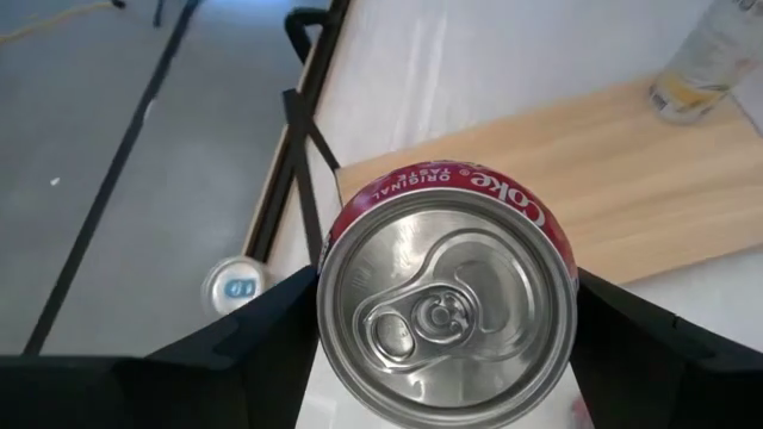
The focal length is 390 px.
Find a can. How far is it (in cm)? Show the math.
Pixel: (448, 280)
Edge pixels: (318, 294), (575, 294)
Size in the image = 575 - 318 = 257 px
Real size ~ 5.1 cm
Depth = focal length * real size / size in the image = 390 * 5.1 / 257 = 7.7 cm
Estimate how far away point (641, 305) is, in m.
0.08
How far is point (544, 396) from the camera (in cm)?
7.6
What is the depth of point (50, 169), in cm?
170.8
